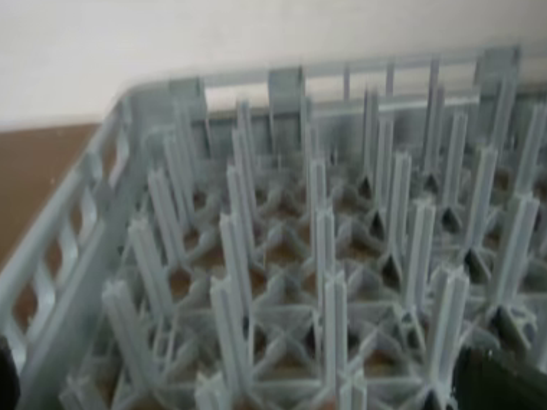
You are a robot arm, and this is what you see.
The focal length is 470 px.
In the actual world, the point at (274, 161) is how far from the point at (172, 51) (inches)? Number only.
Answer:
9.1
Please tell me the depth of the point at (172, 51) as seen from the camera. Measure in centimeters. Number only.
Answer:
57.6
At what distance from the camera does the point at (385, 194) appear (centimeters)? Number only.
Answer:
38.5
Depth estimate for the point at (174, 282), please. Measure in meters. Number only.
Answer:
0.340
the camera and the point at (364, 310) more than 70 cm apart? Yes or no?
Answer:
No.
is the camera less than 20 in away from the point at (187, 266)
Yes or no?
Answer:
Yes.
